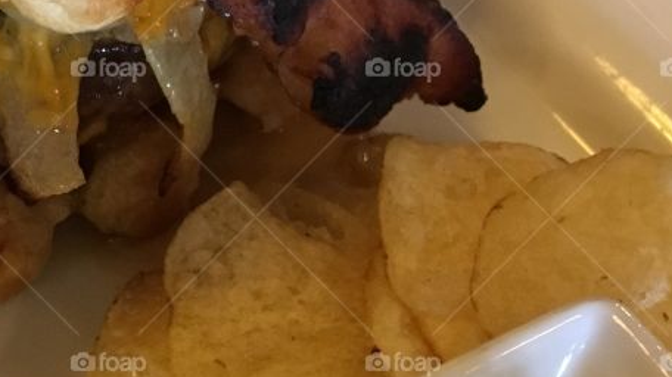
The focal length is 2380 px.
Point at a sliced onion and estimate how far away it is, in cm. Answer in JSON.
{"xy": [39, 106], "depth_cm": 26.9}
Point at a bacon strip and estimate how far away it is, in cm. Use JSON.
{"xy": [330, 9], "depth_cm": 27.2}
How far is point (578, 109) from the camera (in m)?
0.30
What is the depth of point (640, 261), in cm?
25.7
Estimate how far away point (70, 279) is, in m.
0.29
